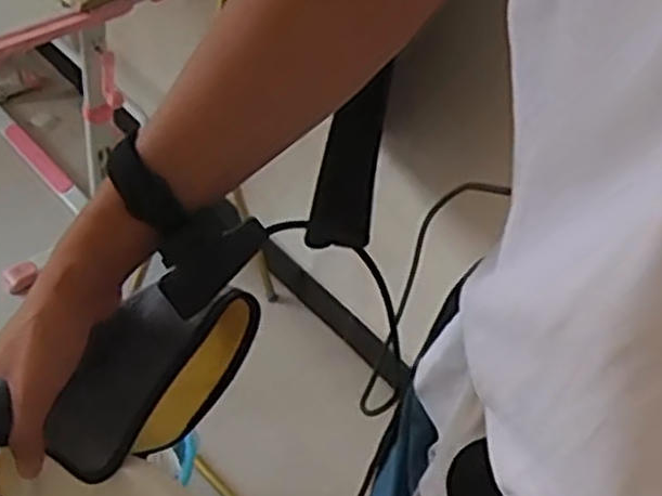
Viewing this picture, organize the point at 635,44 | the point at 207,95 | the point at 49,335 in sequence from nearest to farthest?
the point at 635,44, the point at 207,95, the point at 49,335

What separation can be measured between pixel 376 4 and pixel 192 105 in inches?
4.22

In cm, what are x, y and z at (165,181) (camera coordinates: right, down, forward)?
(-9.4, -3.7, 45.4)

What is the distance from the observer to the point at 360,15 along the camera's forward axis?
40.4 cm

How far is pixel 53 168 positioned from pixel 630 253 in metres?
2.105

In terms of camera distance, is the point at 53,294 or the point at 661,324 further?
the point at 53,294

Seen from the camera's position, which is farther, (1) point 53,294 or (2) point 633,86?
(1) point 53,294

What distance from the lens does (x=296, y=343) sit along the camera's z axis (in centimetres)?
190.6

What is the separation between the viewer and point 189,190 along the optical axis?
0.457 m

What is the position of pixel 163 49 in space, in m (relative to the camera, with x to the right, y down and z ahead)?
(-0.363, -0.424, 1.735)

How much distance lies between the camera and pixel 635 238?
244 millimetres

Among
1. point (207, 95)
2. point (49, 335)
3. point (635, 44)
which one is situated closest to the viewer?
point (635, 44)

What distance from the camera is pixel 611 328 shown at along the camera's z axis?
263 mm

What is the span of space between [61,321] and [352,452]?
5.023ft

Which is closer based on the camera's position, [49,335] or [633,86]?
[633,86]

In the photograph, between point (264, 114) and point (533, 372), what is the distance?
19.7 cm

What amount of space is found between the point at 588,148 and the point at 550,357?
7.9 cm

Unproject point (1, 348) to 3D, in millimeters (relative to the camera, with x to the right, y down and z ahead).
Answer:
(-205, 62, 486)

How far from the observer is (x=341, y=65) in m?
0.424

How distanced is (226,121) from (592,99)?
218 mm

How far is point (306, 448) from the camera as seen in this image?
190.5 cm

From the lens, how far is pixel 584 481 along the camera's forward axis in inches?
12.45

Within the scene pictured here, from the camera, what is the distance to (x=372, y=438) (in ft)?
6.352
